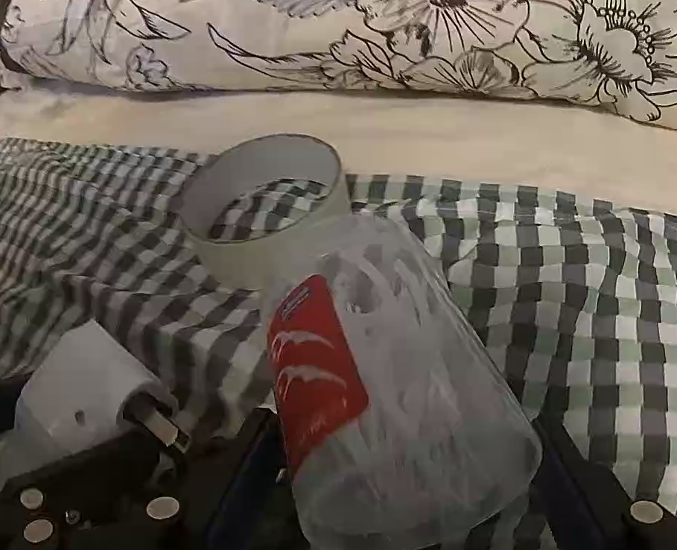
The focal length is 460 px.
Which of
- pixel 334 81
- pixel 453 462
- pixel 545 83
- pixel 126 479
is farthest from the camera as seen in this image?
pixel 334 81

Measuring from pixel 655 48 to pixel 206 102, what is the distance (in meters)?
0.328

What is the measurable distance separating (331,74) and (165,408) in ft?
0.788

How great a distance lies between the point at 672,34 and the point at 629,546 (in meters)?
0.293

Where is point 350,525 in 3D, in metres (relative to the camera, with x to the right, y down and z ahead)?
(0.001, 0.055, 0.090)

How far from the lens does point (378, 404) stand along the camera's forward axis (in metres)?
0.090

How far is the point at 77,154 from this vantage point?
1.059ft

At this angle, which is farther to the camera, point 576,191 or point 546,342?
point 576,191

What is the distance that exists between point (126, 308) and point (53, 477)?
10.8 centimetres

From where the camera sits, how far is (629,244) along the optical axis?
0.556 ft

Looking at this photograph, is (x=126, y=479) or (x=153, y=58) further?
(x=153, y=58)

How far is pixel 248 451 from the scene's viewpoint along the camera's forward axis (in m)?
0.095

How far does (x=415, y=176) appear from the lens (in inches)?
9.08

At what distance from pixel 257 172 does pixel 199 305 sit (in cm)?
8.6

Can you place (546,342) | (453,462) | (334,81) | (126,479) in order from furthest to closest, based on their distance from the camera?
(334,81)
(546,342)
(126,479)
(453,462)

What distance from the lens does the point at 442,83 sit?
0.279 m

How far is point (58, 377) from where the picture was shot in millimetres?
126

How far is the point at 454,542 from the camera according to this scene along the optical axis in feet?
0.405

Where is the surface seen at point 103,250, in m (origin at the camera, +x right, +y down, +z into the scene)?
(-0.135, -0.015, 0.238)

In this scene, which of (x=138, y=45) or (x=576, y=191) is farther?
(x=138, y=45)

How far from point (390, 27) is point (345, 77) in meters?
0.049

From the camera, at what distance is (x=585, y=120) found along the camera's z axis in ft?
0.849

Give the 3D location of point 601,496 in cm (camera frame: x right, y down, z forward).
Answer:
(5.1, 4.4, 7.2)
